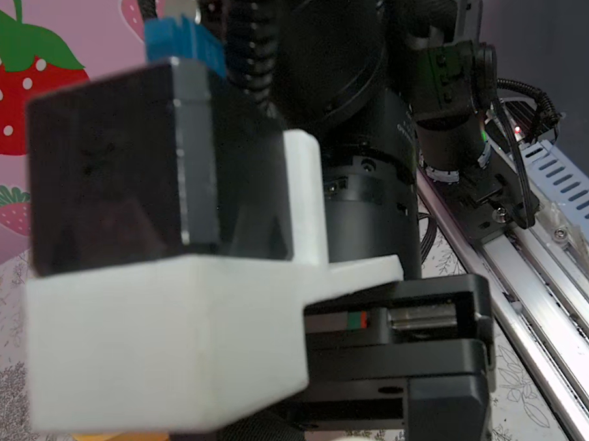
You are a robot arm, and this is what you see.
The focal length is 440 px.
* **estimated depth of the point at 4,429 (mm):** 499
* **estimated depth of the point at 446,299 (mm):** 120
* **the point at 579,305/the point at 2,344 closer to camera:** point at 579,305
* **depth of the point at 21,77 (mm):** 614
* **the point at 584,440/the point at 381,238 farther from lens:** point at 584,440
